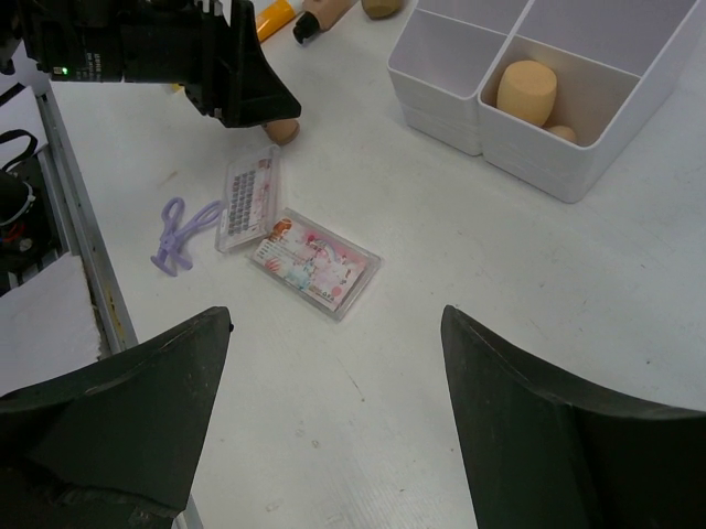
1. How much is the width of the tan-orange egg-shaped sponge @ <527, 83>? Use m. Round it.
0.04 m
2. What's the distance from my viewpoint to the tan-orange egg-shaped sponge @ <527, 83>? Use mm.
301 mm
